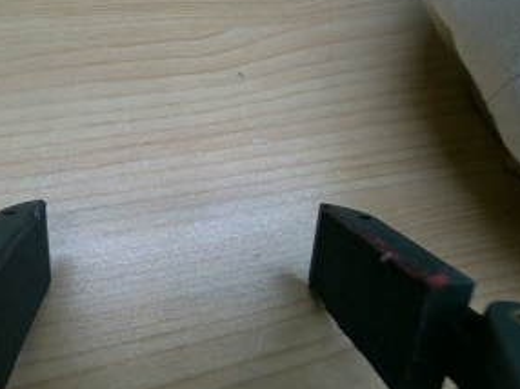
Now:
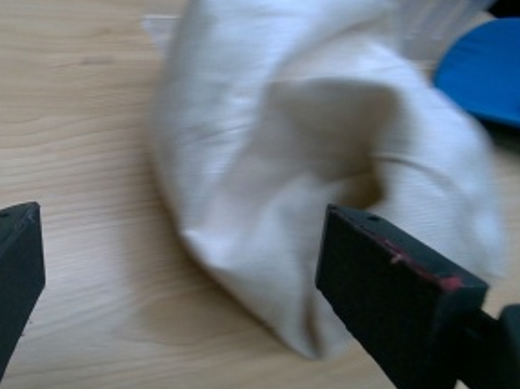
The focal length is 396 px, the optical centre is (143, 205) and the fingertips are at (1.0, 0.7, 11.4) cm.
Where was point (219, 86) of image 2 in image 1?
out of view
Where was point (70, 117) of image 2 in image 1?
[267, 28]
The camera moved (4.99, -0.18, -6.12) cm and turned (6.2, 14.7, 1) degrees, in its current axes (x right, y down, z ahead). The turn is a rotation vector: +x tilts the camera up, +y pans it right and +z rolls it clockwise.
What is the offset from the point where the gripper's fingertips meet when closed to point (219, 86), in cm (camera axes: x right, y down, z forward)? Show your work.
Same point in image 1: out of view, so can't triangulate
Estimated depth ≈ 16.4 cm
Right of the camera = (x − centre x) × depth ÷ focal length = (219 − 143) × 16.4 ÷ 396 = 3.1 cm
Down from the camera = (y − centre y) × depth ÷ focal length = (86 − 205) × 16.4 ÷ 396 = -4.9 cm
Offset = (right, down, depth) − fingertips = (3.1, -4.9, 16.4) − (1.0, 0.7, 11.4) = (2.1, -5.6, 5.0) cm
Would closing now pinch that exact spot? no
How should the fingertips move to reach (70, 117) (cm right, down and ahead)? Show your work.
Same point in image 1: (267, 28)
Lens distortion: small
Corrected for the turn = (267, 28) rotated by (-6.2, -14.7, -1) degrees = (156, 83)
Disparity in x = 156 − 70 = 86 px
Pixels from centre = 156 − 143 = 13 px
Depth = (focal length × move right − pixels from centre × move ahead) ÷ disparity = (396 × 4.99 − 13 × (-6.12)) ÷ 86 = (1976.04 − (-79.56)) ÷ 86 = 2055.6 ÷ 86 = 23.9 cm
Right of the camera = (x − centre x) × depth ÷ focal length = (70 − 143) × 23.9 ÷ 396 = -4.4 cm
Down from the camera = (y − centre y) × depth ÷ focal length = (117 − 205) × 23.9 ÷ 396 = -5.3 cm
Offset = (right, down, depth) − fingertips = (-4.4, -5.3, 23.9) − (1.0, 0.7, 11.4) = (-5.4, -6.0, 12.5) cm
Would closing now pinch that exact spot? no
